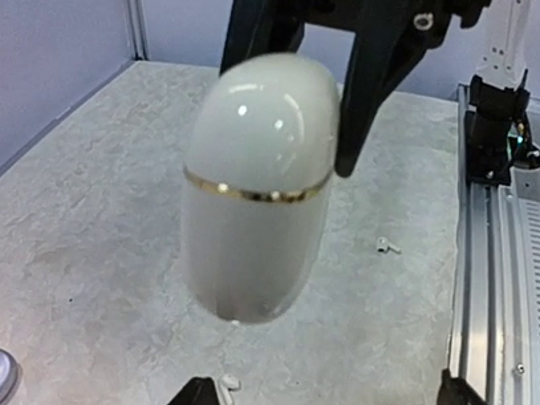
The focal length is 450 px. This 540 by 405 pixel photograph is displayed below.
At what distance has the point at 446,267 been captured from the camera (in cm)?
49.8

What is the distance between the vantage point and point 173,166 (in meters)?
0.668

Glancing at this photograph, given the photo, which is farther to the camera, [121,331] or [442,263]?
[442,263]

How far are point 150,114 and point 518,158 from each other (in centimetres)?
63.4

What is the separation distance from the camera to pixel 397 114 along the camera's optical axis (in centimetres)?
74.9

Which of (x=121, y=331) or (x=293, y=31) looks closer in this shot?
(x=293, y=31)

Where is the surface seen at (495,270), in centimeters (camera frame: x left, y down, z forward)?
(-26.5, 8.4, 48.6)

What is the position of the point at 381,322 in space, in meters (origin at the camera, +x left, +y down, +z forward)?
(-0.114, 0.126, 0.452)

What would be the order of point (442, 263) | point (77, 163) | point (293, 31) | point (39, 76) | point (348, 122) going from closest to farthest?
point (348, 122) < point (293, 31) < point (442, 263) < point (77, 163) < point (39, 76)

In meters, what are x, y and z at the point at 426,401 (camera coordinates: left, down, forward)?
(-0.141, 0.190, 0.379)

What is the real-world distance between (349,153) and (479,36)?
80.9cm

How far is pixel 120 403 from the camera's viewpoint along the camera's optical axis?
39.6 centimetres

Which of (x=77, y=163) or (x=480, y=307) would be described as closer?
(x=480, y=307)

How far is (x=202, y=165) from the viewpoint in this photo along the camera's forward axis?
62mm

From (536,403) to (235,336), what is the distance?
0.310 metres

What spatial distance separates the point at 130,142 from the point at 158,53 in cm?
40.6

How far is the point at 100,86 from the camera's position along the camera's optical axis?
0.905 metres

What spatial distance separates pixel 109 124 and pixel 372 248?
1.687 feet

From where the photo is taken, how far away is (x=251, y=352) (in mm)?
436

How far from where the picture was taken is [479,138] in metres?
0.634

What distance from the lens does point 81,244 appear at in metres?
0.555

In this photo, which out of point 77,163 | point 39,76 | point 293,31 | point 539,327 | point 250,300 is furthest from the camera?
point 39,76

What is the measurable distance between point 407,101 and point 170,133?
42.6 centimetres
